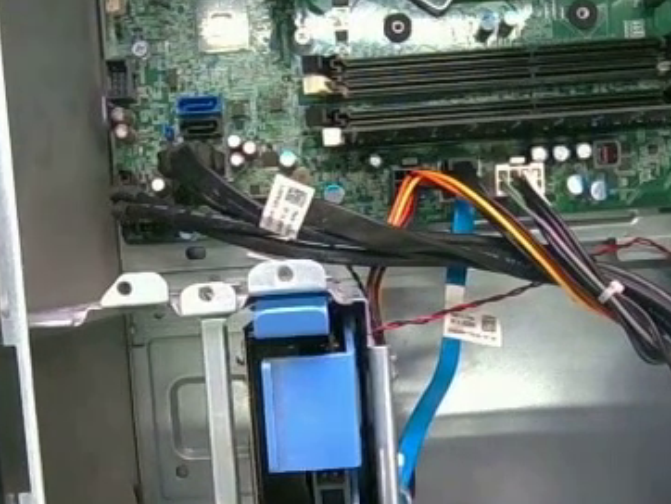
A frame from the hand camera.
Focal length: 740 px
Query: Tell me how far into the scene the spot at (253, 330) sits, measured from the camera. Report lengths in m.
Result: 0.165m.
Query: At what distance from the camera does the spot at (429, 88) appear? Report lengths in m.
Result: 0.300m.
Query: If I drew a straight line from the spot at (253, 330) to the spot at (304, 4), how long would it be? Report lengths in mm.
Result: 185mm.
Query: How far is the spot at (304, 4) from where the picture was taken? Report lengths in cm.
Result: 30.7cm.
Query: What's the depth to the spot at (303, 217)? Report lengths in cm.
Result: 23.6cm.
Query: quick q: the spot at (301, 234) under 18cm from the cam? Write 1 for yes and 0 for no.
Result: 0
